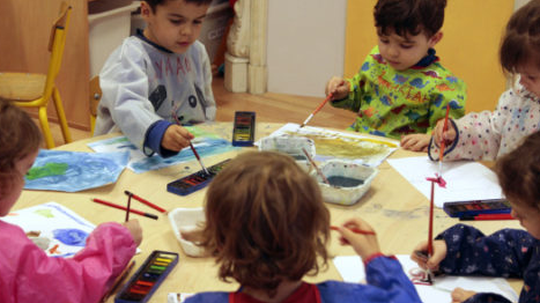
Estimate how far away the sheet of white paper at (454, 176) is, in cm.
211.1
